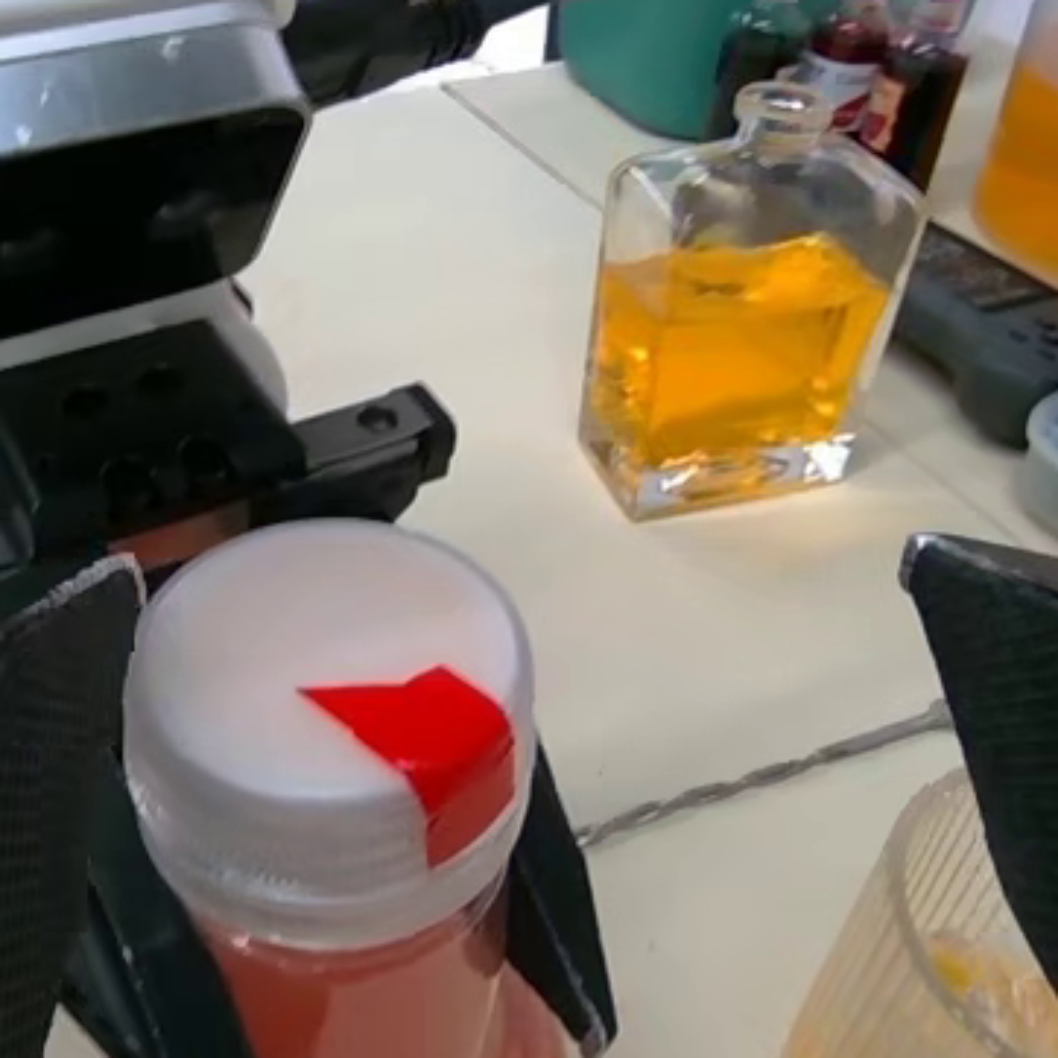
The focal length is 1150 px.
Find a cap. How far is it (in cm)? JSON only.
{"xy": [331, 697], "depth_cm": 10.9}
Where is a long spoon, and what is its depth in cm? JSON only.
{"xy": [752, 781], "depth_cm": 32.7}
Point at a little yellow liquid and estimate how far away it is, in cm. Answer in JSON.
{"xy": [942, 1041], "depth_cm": 18.8}
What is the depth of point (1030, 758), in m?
0.083
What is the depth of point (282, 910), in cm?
10.6
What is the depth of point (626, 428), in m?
0.398
